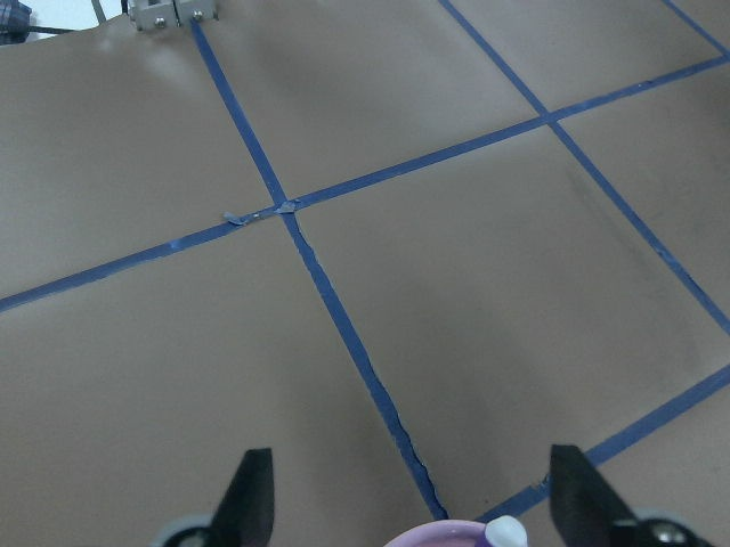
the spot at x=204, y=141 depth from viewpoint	0.40 m.
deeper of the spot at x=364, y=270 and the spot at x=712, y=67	The spot at x=712, y=67.
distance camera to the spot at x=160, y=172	0.38 m.
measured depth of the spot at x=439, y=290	0.36 m.
